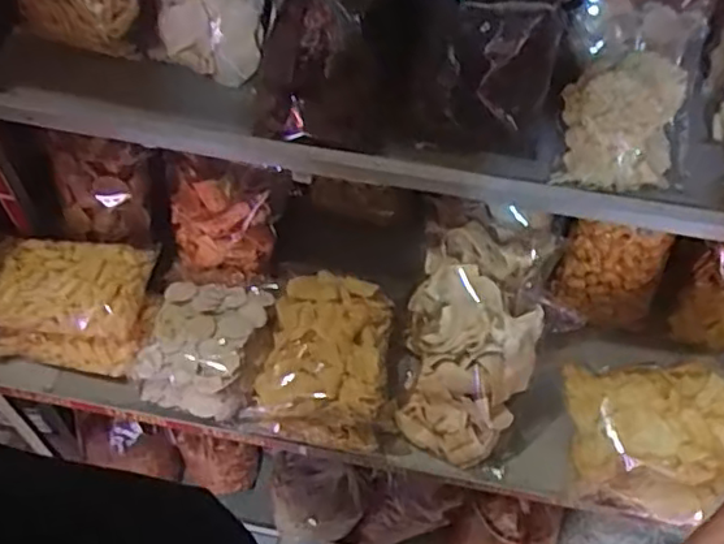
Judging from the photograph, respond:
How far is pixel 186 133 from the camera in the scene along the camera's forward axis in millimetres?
848

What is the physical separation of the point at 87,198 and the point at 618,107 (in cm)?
69.5

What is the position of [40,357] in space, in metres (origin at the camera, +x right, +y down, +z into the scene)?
(-0.444, 0.118, 1.021)

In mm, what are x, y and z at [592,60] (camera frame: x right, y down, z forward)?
(271, -249, 850)

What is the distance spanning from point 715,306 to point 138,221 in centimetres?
81.1

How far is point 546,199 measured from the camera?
83.0 cm

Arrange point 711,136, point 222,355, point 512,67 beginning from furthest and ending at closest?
1. point 222,355
2. point 711,136
3. point 512,67

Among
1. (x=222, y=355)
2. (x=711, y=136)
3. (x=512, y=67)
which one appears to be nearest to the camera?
(x=512, y=67)

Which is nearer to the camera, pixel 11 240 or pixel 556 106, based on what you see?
pixel 556 106

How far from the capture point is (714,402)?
86.2cm

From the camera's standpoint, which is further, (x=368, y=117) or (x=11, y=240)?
(x=11, y=240)

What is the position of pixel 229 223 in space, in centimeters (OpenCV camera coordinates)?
(-18.1, -6.7, 100.2)

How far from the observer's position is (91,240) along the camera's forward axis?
1.048 m

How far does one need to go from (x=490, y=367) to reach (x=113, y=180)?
1.808ft

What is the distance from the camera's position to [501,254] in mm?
910

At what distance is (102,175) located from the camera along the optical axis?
0.974m

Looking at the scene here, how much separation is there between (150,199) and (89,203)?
8.4 cm

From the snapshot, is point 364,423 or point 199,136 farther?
point 364,423

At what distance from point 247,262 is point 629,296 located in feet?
1.782

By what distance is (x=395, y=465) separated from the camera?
96.8 cm

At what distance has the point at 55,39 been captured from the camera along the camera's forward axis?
2.991 ft

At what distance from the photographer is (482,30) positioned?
0.745 m

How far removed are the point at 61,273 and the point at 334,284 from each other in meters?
0.368
